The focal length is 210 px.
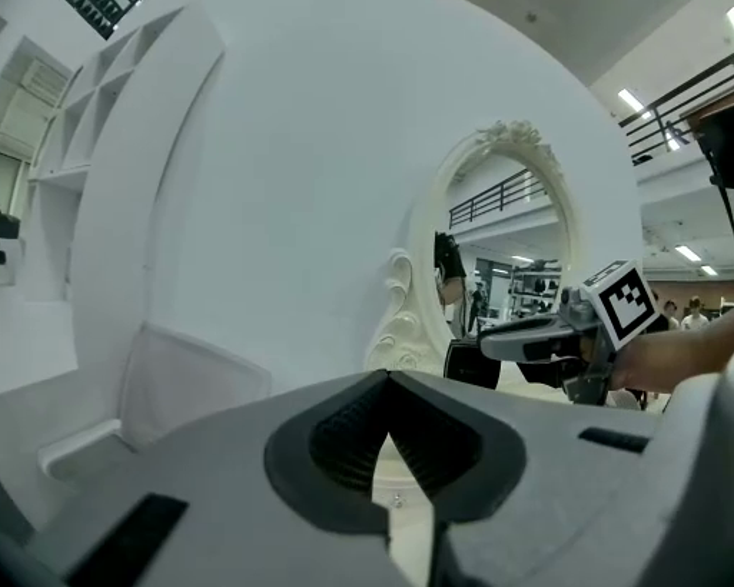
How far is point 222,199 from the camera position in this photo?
1.622ft

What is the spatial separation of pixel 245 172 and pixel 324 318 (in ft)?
1.451

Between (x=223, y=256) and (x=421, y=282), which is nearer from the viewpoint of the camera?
(x=421, y=282)

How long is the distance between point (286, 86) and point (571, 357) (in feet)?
2.847

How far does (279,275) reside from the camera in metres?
0.514

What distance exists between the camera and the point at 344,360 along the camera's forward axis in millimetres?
535

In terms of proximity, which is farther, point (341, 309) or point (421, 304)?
point (341, 309)

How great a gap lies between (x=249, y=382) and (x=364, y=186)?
53.2 cm

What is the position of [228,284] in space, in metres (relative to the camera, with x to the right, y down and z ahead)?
(-0.363, -0.018, 0.517)

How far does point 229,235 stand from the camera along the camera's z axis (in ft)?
1.655

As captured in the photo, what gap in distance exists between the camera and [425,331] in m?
0.450

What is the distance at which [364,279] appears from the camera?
0.512 metres

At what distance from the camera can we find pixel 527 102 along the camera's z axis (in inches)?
17.48

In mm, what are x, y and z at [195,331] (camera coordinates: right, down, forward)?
(-483, 117, 528)

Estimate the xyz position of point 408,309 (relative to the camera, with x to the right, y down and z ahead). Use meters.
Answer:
(0.087, 0.035, 0.450)

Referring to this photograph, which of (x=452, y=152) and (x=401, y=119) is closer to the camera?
(x=452, y=152)

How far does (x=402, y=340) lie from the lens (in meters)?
0.459

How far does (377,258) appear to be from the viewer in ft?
1.660

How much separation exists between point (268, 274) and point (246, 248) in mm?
90

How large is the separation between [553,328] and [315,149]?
23.80 inches

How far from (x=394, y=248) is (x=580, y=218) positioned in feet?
1.890
